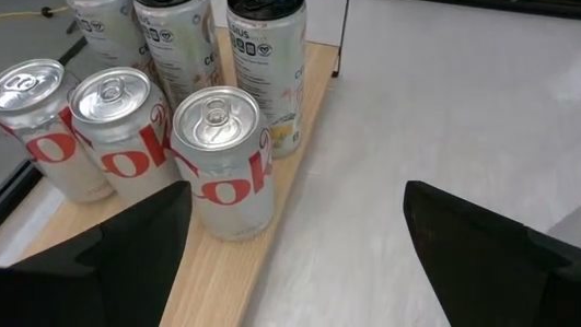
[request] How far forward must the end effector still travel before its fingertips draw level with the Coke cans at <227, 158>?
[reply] ~9.7 cm
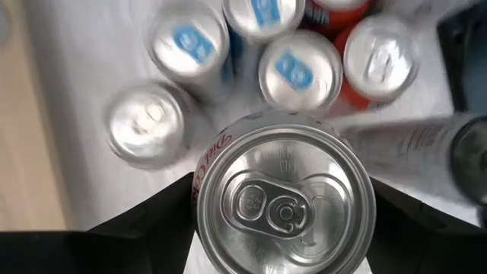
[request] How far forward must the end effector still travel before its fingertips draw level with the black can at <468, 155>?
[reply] ~3.0 cm
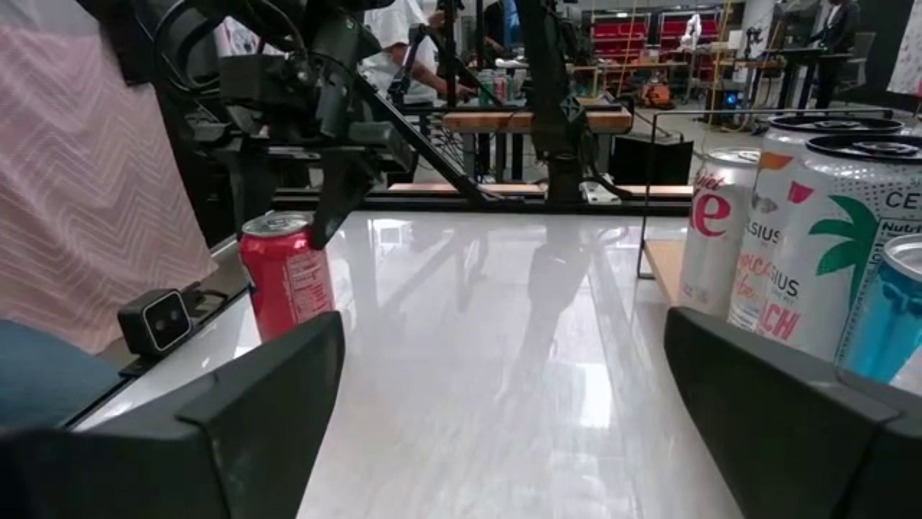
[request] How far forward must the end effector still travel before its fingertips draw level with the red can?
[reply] ~22.8 cm
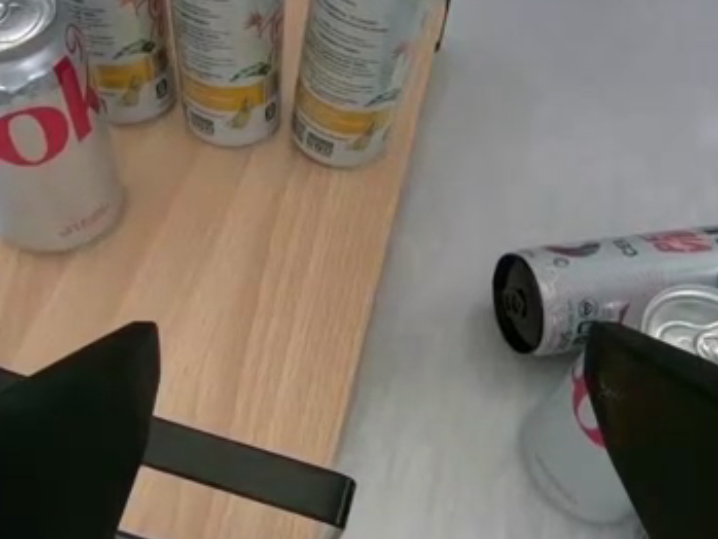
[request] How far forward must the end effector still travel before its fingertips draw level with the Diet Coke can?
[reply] ~16.1 cm
